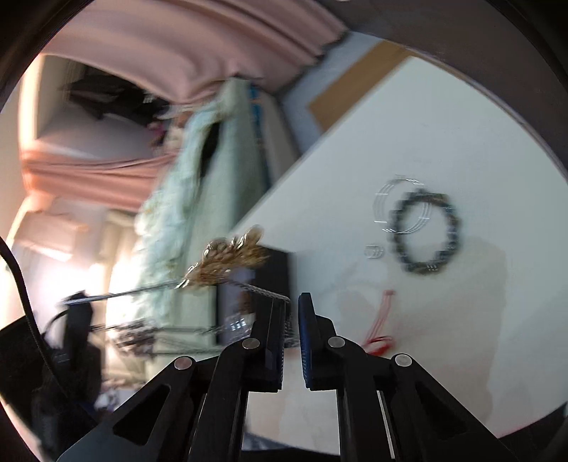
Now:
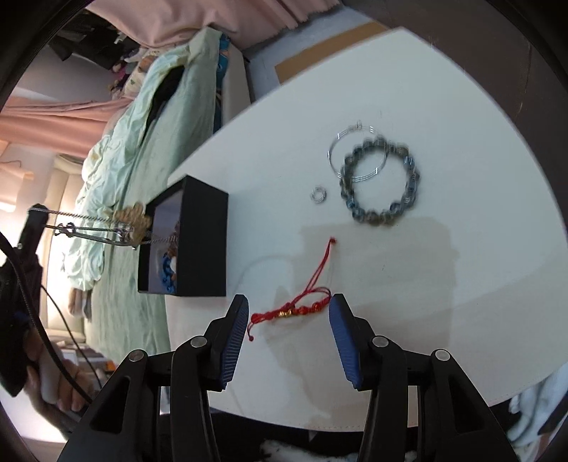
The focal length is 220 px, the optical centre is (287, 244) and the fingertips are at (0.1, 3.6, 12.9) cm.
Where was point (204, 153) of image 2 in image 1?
[262, 213]
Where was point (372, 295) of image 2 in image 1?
[428, 339]
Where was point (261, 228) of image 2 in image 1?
[322, 284]
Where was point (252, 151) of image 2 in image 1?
[308, 210]
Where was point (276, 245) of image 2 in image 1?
[338, 300]
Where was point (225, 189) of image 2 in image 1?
[287, 248]
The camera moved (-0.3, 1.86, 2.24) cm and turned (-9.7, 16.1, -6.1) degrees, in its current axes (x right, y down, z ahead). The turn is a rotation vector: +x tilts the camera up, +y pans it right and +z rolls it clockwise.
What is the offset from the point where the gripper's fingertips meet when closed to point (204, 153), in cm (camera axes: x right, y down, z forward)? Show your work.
Match in image 1: (262, 213)
Lens distortion: too large to triangulate
Depth by eye: about 28.9 cm
Right of the camera: about -12.2 cm
Down from the camera: about -13.5 cm
From the fingertips = (right, down, depth) - fingertips = (-12.2, -13.5, 28.9) - (0.1, 3.6, 12.9) = (-12.3, -17.1, 16.0) cm
Between the fingers? no
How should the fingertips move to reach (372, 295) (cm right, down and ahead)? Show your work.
Match in image 1: (428, 339)
Lens distortion: too large to triangulate
Depth by eye: about 13.6 cm
Right of the camera: about 5.7 cm
Down from the camera: about 3.4 cm
From the fingertips = (right, down, depth) - fingertips = (5.7, 3.4, 13.6) - (0.1, 3.6, 12.9) = (5.6, -0.2, 0.7) cm
Between the fingers? no
